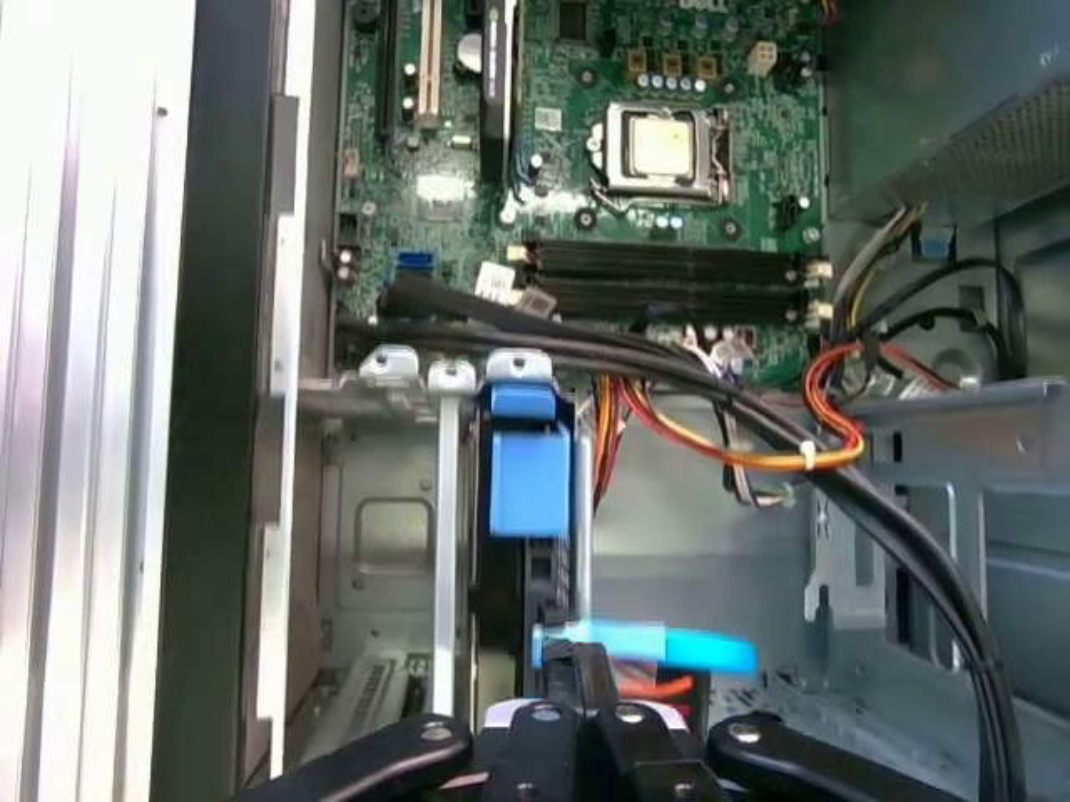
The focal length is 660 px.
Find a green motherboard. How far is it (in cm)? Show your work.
Location: (413, 192)
Edge pixels: (340, 157), (820, 157)
Size in pixels = 820 - 340 = 480 px
Real size ≈ 24.6 cm
Distance from the camera = focal length × real size / size in pixels = 660 × 24.6 / 480 = 33.8 cm
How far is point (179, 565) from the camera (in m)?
0.148
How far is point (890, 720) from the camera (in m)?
0.282
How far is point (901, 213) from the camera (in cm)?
33.5
